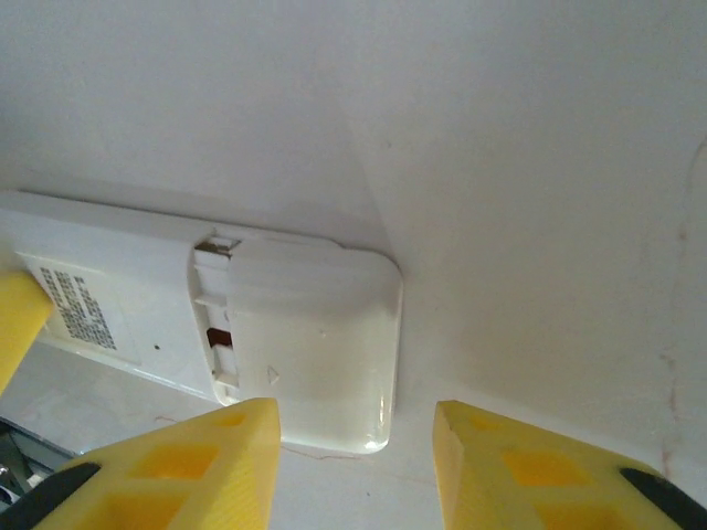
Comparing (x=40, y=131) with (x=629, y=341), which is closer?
(x=629, y=341)

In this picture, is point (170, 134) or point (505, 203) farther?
point (170, 134)

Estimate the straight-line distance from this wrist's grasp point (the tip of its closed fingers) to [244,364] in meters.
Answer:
0.030

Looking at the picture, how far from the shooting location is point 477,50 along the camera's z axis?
6.9cm

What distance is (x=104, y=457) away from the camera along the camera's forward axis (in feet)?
0.216

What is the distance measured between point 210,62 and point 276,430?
0.258ft

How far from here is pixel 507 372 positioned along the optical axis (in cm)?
9.5

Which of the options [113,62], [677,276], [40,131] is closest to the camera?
[677,276]

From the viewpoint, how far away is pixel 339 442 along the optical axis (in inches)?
4.19

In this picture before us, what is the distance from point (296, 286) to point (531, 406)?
59 millimetres

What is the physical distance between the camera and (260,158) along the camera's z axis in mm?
97

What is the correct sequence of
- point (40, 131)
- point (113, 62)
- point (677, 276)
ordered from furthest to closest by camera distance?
1. point (40, 131)
2. point (113, 62)
3. point (677, 276)

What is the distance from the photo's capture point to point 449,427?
8.1 cm

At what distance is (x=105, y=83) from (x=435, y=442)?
0.115 m

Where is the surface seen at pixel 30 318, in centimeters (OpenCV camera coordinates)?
(-9.5, 1.6, 12.7)

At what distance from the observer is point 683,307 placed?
0.074 meters

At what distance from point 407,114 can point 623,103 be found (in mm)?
34

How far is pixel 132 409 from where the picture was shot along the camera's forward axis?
7.26 inches

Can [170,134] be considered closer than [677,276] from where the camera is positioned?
No

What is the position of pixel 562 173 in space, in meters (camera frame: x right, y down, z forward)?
(0.035, -0.015, 0.072)

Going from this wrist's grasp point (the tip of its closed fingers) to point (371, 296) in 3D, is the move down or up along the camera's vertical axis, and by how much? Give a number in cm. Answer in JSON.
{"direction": "up", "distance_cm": 2.7}

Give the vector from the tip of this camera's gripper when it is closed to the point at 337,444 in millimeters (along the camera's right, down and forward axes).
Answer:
(-5, 11, 13)

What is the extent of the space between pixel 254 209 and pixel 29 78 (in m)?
0.076

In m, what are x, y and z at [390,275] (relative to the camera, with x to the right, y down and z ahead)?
(0.008, 0.002, 0.092)

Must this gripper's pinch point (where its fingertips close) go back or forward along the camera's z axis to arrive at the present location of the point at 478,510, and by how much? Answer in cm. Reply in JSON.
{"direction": "back", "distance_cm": 3.0}

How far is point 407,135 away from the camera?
0.264 feet

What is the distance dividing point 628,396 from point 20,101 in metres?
0.170
